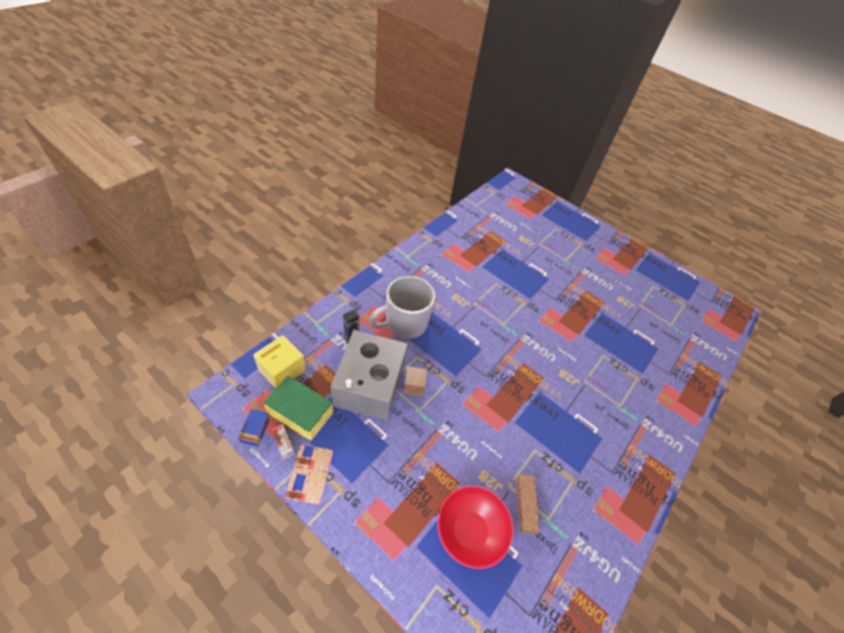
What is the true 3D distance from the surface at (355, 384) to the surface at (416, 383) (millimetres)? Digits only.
114
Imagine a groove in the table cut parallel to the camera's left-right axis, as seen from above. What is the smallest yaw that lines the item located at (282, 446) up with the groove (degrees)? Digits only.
60
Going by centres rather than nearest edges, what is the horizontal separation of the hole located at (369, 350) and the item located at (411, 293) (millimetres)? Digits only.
140
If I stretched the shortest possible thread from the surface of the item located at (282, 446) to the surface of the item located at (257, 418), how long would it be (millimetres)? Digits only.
15
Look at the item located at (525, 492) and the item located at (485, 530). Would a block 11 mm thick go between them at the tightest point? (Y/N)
Y
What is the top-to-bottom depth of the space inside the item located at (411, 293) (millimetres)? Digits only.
85
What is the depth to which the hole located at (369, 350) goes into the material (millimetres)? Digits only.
27
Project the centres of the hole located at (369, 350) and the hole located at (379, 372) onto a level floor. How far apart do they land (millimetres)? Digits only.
47
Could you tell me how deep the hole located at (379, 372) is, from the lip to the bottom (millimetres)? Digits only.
17
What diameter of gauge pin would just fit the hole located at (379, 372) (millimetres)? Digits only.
33
